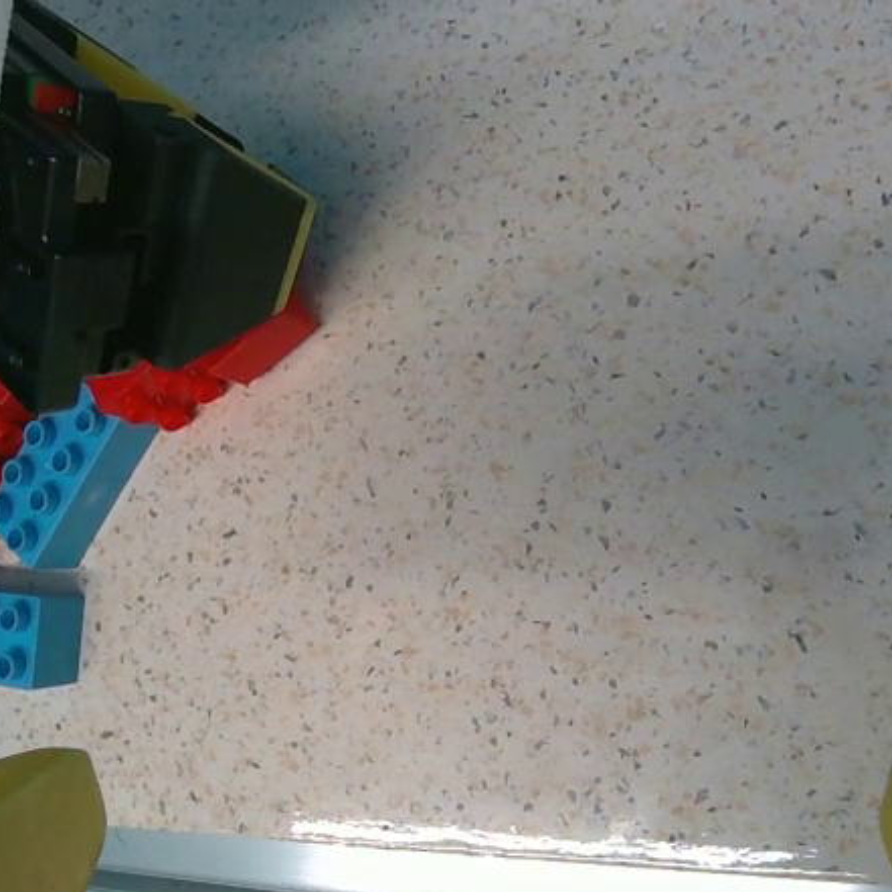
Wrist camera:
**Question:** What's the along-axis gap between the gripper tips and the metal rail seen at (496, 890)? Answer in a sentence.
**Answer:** The approach depth from the fingertips to the metal rail seen at (496, 890) is about 0.081m.

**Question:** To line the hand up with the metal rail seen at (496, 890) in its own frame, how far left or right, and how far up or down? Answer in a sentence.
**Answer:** To line the gripper up with the metal rail seen at (496, 890) in its own frame, it should move 0.003m right and 0.126m down.

